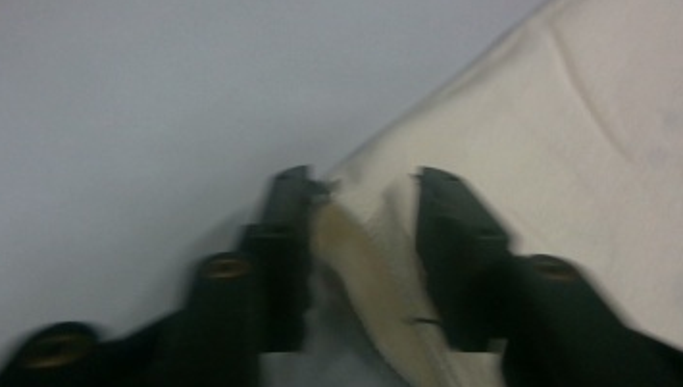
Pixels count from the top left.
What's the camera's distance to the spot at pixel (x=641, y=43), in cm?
17.8 cm
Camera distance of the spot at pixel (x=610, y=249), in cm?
13.0 cm
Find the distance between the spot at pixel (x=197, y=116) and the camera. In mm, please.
140 mm
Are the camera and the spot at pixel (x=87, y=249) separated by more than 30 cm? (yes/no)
No
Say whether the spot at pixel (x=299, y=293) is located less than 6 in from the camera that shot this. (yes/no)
Yes
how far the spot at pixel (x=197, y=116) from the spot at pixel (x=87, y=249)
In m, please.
0.054 m
